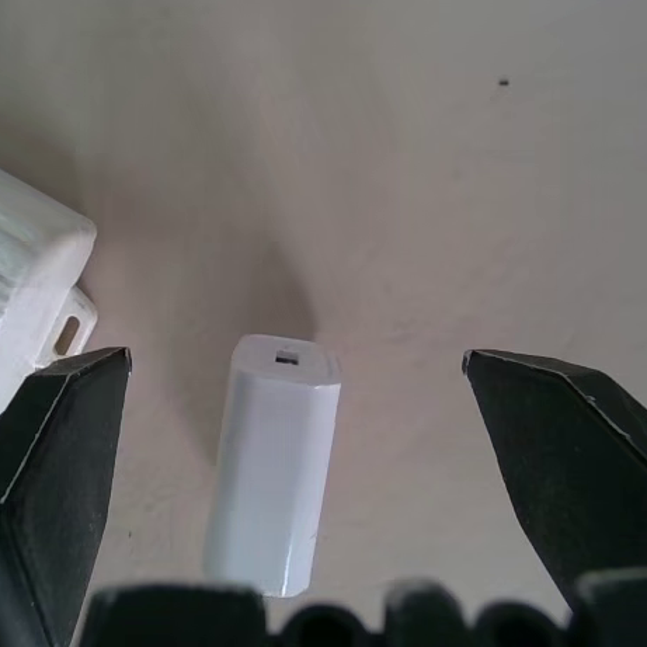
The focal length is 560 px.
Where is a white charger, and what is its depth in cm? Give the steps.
Position in the image: (274, 463)
Opposite edges: (218, 458), (326, 474)
Apparent size = √((326 - 218)² + (474 - 458)²) = 109 px
Real size ≈ 2.3 cm
Depth = focal length · real size / apparent size = 560 · 2.3 / 109 = 11.8 cm
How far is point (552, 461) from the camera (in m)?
0.079
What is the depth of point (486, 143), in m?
0.132
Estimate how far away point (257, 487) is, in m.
0.114
